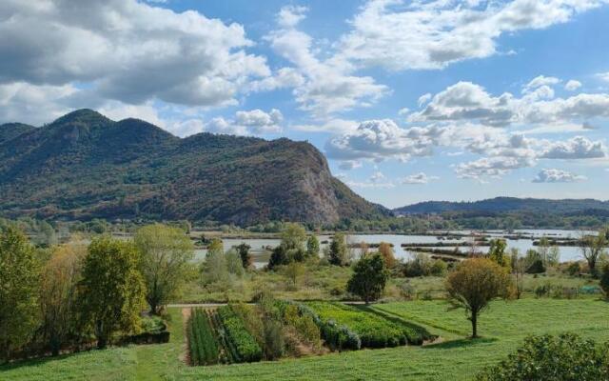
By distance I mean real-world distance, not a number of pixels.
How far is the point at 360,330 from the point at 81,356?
2076cm

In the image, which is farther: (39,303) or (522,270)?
(522,270)

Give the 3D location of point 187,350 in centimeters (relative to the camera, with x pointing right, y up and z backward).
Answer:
(-858, -1173, -3703)

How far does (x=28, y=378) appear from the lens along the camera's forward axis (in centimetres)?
2839

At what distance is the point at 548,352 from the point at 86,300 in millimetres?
33846

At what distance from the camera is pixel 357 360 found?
107 feet

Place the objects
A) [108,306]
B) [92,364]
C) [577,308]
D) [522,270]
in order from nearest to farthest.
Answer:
[92,364] < [108,306] < [577,308] < [522,270]

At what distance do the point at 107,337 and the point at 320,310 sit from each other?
20.5 meters

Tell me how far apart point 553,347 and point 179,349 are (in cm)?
2996

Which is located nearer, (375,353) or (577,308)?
(375,353)

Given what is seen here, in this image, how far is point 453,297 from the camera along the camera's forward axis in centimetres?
4141

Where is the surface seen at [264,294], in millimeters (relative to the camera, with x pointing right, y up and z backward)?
(-3251, -8377, -40469)

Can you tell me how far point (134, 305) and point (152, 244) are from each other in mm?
13502

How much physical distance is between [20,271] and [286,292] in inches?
1477

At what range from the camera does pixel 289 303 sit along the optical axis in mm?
52125

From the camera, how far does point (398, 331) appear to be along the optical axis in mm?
40531

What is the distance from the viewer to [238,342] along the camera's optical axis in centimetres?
3700

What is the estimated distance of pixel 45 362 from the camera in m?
33.0

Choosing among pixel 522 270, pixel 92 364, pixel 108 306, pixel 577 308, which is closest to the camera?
pixel 92 364

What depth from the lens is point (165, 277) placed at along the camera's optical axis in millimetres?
51031

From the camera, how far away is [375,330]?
4103 centimetres

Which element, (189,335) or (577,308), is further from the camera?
(577,308)

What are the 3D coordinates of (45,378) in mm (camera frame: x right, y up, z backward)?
(-14609, -10588, -28359)
